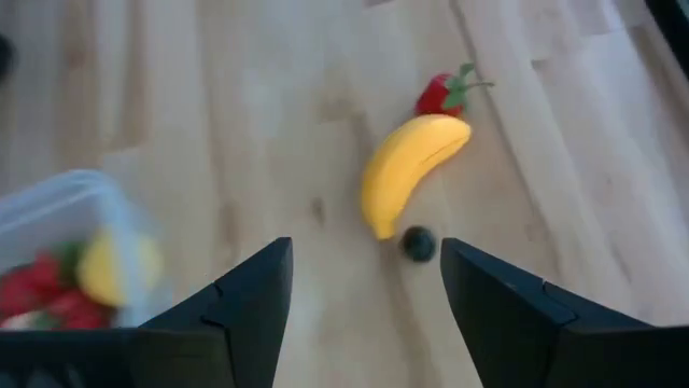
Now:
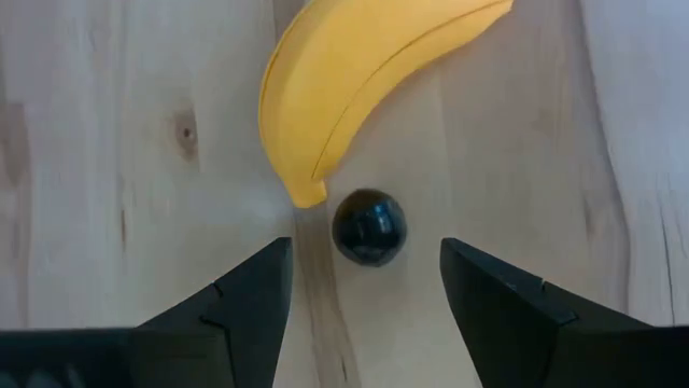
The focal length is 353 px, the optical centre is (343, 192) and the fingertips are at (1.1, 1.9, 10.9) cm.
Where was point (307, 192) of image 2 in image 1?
[387, 229]
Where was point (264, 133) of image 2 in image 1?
[366, 203]
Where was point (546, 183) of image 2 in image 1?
[504, 222]
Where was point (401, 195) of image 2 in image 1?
[432, 229]
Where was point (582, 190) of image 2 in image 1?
[524, 224]
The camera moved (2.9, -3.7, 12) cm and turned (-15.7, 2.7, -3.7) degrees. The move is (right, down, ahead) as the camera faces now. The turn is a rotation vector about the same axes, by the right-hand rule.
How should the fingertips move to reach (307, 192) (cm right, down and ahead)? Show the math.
Same point in image 1: (387, 229)
Lens distortion: small
Corrected for the turn = (387, 229) rotated by (15.7, -2.7, 3.7) degrees = (371, 134)
Disparity in x = 371 − 307 = 64 px
Pixels from centre = 371 − 343 = 28 px
Depth = (focal length × move right − pixels from centre × move ahead) / disparity = (353 × 2.9 − 28 × 12) / 64 = (1023.7 − 336) / 64 = 687.7 / 64 = 10.7 cm
Right of the camera = (x − centre x) × depth / focal length = (307 − 343) × 10.7 / 353 = -1.1 cm
Down from the camera = (y − centre y) × depth / focal length = (192 − 192) × 10.7 / 353 = 0.0 cm
Offset = (right, down, depth) − fingertips = (-1.1, 0.0, 10.7) − (1.1, 1.9, 10.9) = (-2.2, -1.9, -0.2) cm
Between the fingers? no
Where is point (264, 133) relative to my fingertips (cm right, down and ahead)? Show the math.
Same point in image 1: (366, 203)
Lens distortion: small
Corrected for the turn = (366, 203) rotated by (15.7, -2.7, 3.7) degrees = (352, 106)
Disparity in x = 352 − 264 = 88 px
Pixels from centre = 352 − 343 = 9 px
Depth = (focal length × move right − pixels from centre × move ahead) / disparity = (353 × 2.9 − 9 × 12) / 88 = (1023.7 − 108) / 88 = 915.7 / 88 = 10.4 cm
Right of the camera = (x − centre x) × depth / focal length = (264 − 343) × 10.4 / 353 = -2.3 cm
Down from the camera = (y − centre y) × depth / focal length = (133 − 192) × 10.4 / 353 = -1.7 cm
Offset = (right, down, depth) − fingertips = (-2.3, -1.7, 10.4) − (1.1, 1.9, 10.9) = (-3.4, -3.6, -0.5) cm
Between the fingers? no
